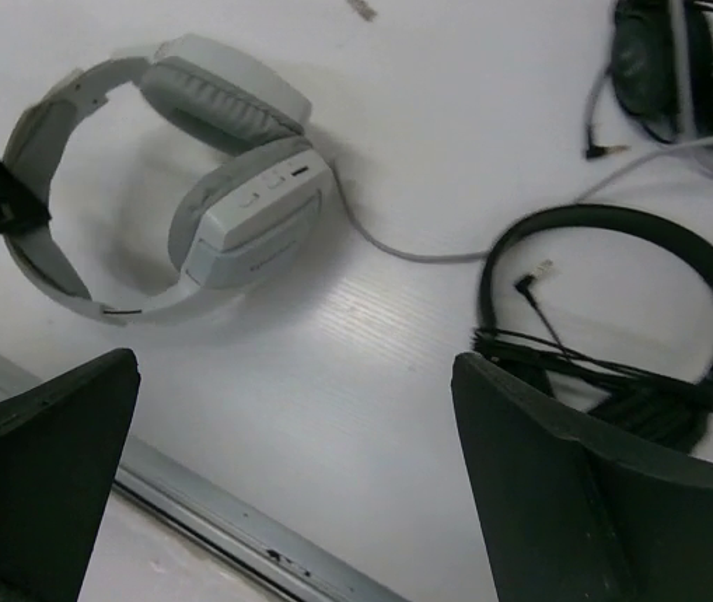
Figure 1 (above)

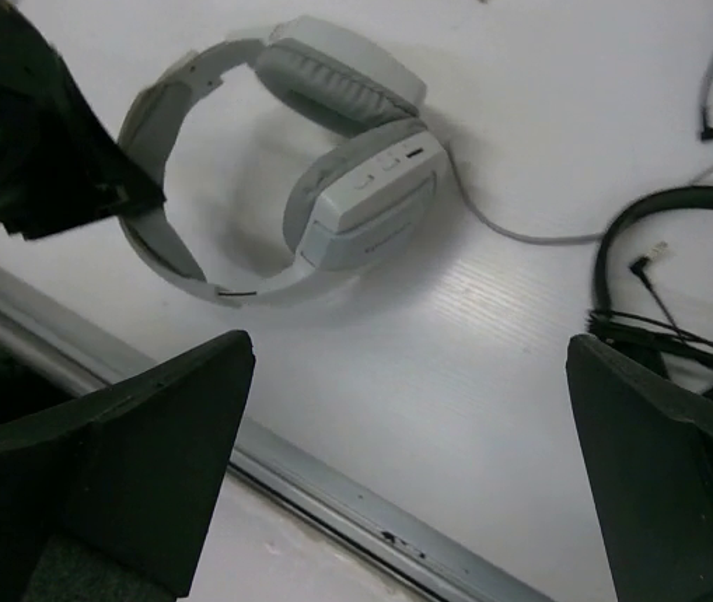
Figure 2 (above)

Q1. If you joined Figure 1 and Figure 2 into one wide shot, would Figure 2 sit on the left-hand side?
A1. Yes.

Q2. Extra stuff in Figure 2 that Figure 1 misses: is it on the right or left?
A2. Left.

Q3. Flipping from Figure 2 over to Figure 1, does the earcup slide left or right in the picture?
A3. Left.

